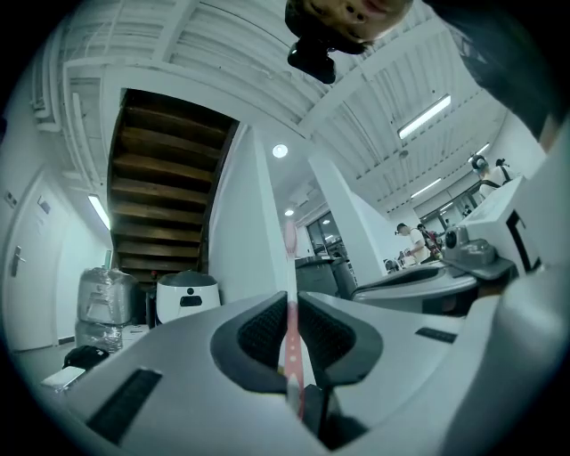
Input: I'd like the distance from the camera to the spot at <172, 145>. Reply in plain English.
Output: Roughly 91 centimeters.
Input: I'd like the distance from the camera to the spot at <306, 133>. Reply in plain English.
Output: Roughly 132 centimeters.
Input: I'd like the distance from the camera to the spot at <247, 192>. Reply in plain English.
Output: Roughly 92 centimeters.
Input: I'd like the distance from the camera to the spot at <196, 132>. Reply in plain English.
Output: Roughly 99 centimeters.
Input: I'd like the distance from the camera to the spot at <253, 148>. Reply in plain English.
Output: Roughly 97 centimeters.
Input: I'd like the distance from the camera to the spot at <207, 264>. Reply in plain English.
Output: Roughly 183 centimeters.
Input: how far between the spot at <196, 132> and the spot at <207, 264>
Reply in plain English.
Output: I get 172 centimeters.
